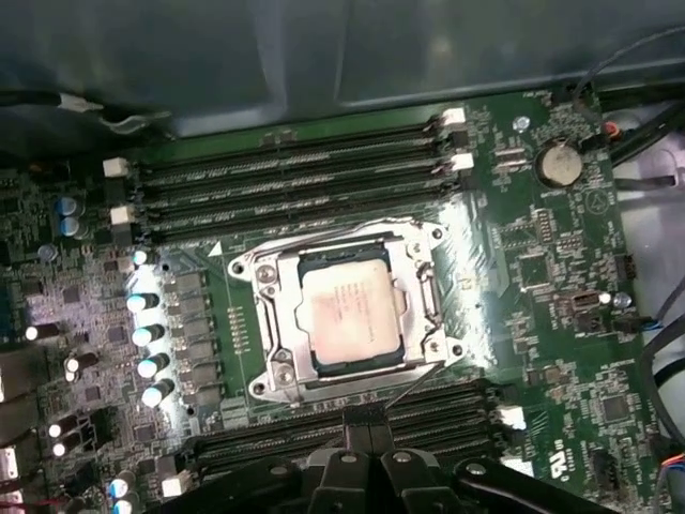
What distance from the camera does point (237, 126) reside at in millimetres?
196

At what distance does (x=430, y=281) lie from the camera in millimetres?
197

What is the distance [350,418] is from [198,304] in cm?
8.4

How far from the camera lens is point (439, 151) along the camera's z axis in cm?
19.6

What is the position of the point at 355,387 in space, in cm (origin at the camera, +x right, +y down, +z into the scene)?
(0.7, 5.8, 19.6)

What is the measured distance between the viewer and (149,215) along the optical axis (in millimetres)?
184

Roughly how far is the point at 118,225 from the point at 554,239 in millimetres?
200

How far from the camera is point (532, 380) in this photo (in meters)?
0.203

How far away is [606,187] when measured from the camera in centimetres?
21.1

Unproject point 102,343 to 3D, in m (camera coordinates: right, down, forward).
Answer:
(-0.106, 0.037, 0.188)

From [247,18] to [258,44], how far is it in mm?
14

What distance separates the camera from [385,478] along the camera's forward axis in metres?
0.105

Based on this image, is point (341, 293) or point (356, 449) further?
point (341, 293)

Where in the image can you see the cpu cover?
(423, 285)

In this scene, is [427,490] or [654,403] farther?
[654,403]

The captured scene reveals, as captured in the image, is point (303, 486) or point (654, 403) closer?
point (303, 486)

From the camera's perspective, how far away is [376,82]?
0.178 meters

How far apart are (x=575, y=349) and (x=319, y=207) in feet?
0.469
